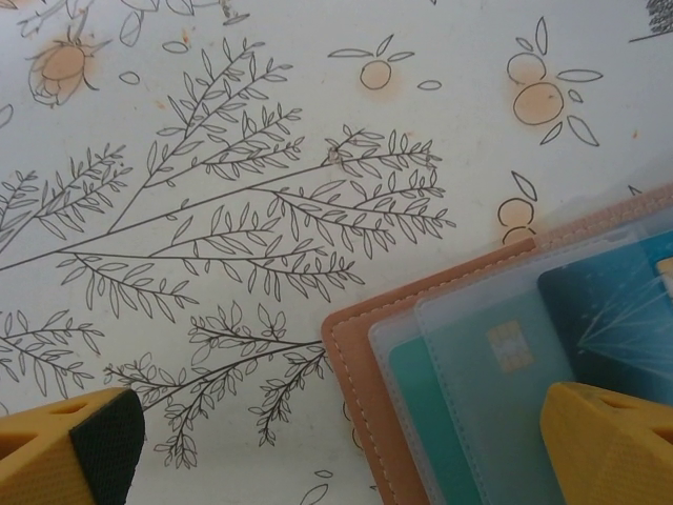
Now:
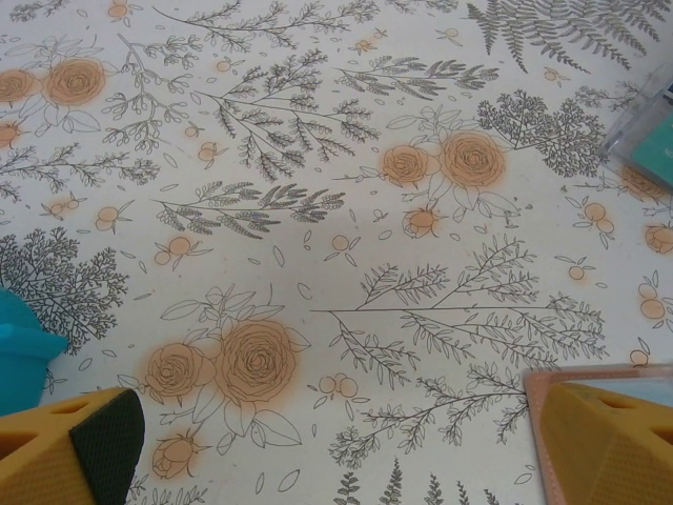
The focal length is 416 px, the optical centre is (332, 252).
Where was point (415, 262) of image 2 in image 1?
[66, 153]
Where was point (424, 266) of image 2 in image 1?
[82, 156]
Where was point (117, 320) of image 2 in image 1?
out of view
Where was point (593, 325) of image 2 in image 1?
[419, 174]
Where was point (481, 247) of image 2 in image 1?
[181, 83]
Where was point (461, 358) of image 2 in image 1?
[173, 310]
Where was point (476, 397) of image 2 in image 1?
[212, 374]
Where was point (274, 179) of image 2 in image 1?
out of view
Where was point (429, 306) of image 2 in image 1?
[104, 231]
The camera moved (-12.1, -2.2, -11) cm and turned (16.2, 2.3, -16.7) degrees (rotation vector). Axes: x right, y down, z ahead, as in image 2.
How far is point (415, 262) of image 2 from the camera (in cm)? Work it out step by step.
Match in image 1: (66, 153)
Lens distortion: small
With the camera's turn undone = (66, 153) rotated by (-16.2, -2.3, 16.7) degrees = (79, 198)
Shift in x = 79 - 415 = -336 px
Pixels from centre = 79 - 332 = -253 px
Depth = (focal length × move right - pixels from centre × move ahead) / shift = (416 × (-12.1) - (-253) × (-11)) / (-336) = (-5033.6 - 2783) / (-336) = -7816.6 / (-336) = 23.3 cm
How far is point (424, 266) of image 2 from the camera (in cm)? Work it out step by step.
Match in image 1: (82, 156)
Lens distortion: small
With the camera's turn undone = (82, 156) rotated by (-16.2, -2.3, 16.7) degrees = (92, 205)
Shift in x = 92 - 424 = -332 px
Pixels from centre = 92 - 332 = -240 px
Depth = (focal length × move right - pixels from centre × move ahead) / shift = (416 × (-12.1) - (-240) × (-11)) / (-332) = (-5033.6 - 2640) / (-332) = -7673.6 / (-332) = 23.1 cm
